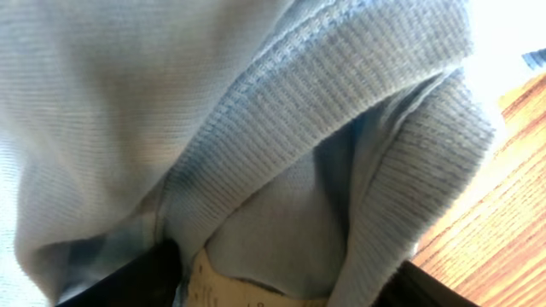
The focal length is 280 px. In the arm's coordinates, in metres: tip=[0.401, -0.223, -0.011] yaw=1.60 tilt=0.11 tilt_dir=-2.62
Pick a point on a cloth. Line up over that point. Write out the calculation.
Cloth: at (264, 130)
Where the gripper would land: (271, 252)
Offset right in the image ≈ -0.001 m
Offset up in the image ≈ 0.047 m
Image right, in the arm's axes = (cos(yaw), sin(yaw)) = (cos(1.60), sin(1.60)) = (-0.029, 1.000)
Image up, in the arm's axes = (-sin(yaw), cos(yaw)) = (-1.000, -0.029)
Move = offset right × image right + offset up × image up = -0.001 × (-0.029, 1.000) + 0.047 × (-1.000, -0.029) = (-0.047, -0.002) m
New position = tip + move = (0.401, -0.223) + (-0.047, -0.002) = (0.354, -0.225) m
Distance to move = √((-0.047)² + (-0.002)²) = 0.047 m
Lined up to begin with (within 0.02 m)? 0.047 ≥ 0.02, so no
